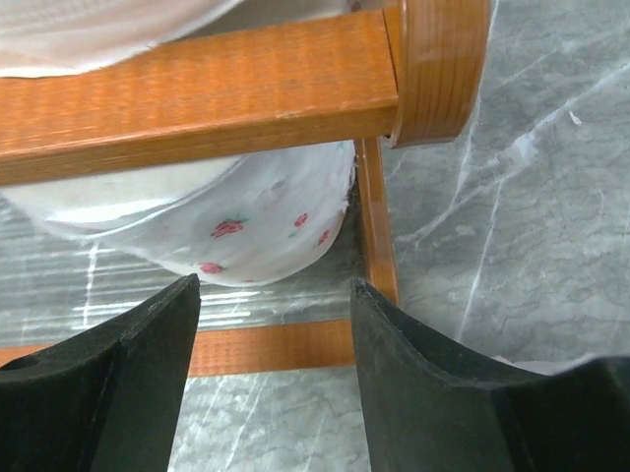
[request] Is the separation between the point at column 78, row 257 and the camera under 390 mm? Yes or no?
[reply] yes
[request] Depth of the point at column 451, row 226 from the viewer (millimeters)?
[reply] about 221 mm
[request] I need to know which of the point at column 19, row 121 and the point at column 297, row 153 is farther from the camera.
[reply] the point at column 297, row 153
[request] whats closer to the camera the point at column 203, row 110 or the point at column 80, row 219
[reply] the point at column 203, row 110
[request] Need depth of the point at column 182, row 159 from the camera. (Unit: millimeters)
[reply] about 73 mm
